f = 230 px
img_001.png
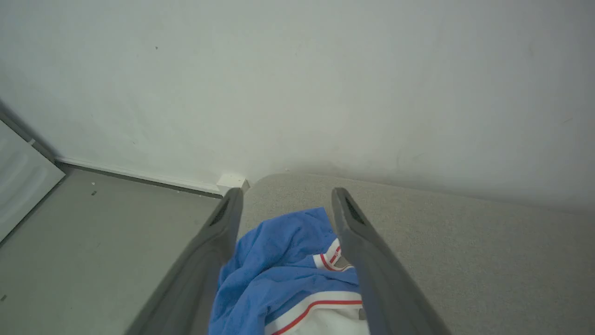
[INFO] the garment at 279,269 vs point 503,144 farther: Point 503,144
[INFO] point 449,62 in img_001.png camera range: 0.334 m
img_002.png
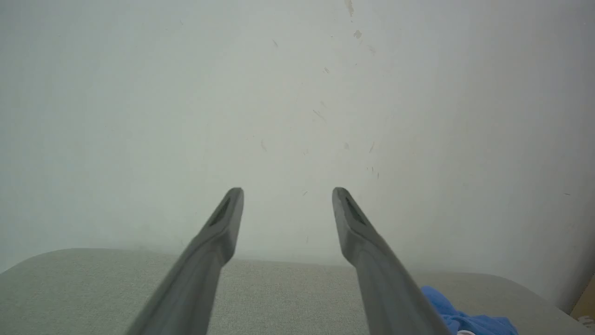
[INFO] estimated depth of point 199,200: 0.544 m
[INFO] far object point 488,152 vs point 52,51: Point 488,152
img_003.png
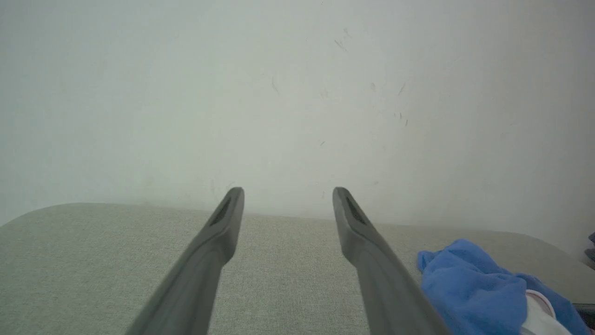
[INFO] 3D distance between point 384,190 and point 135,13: 0.626 m
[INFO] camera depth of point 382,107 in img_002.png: 0.542 m
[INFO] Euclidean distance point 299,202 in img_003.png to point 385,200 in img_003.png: 0.220 m
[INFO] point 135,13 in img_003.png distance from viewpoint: 0.383 m
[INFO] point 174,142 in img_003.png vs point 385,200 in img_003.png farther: Point 385,200 in img_003.png
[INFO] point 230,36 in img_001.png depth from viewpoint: 0.395 m
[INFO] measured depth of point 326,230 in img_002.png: 0.602 m
